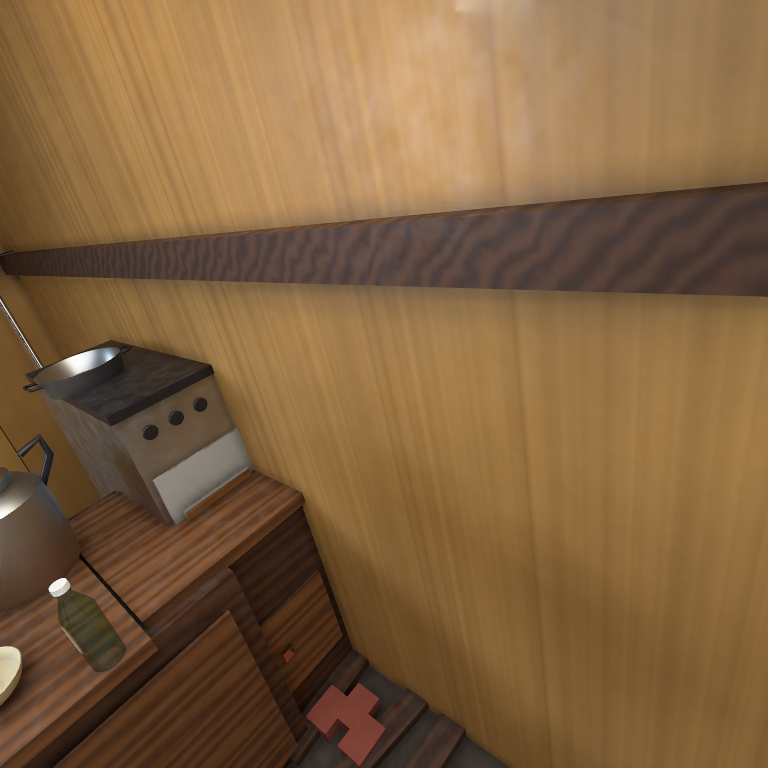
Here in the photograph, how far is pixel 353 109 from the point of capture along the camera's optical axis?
2.422 ft

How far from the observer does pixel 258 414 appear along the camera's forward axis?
4.745ft

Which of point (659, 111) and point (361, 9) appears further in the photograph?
point (361, 9)

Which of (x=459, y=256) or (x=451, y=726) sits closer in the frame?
(x=459, y=256)

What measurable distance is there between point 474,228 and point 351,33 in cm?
33.7

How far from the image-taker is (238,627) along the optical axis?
134.5cm

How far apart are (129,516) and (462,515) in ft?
3.776

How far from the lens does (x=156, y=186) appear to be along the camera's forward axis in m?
1.215

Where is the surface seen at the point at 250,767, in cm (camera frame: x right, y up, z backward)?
(-39.7, -114.0, -142.4)

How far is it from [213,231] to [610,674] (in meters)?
1.295

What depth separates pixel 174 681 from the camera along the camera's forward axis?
3.889 ft

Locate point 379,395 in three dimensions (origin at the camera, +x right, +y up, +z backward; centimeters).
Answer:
(-1.0, -2.5, -102.6)

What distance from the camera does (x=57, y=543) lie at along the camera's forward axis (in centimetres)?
133.5

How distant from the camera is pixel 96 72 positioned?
45.23 inches

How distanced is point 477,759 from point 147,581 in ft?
3.770

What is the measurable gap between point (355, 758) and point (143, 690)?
769 millimetres

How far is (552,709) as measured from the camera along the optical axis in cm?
116.1

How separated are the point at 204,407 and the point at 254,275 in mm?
578

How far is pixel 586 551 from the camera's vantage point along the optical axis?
852mm

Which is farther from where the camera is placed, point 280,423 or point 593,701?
point 280,423

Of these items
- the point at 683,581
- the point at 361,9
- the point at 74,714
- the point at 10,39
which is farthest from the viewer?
the point at 10,39

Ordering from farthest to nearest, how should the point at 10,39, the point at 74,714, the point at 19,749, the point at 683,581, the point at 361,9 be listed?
the point at 10,39 → the point at 74,714 → the point at 19,749 → the point at 683,581 → the point at 361,9

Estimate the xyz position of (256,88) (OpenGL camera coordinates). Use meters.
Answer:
(-0.225, 0.522, -0.846)
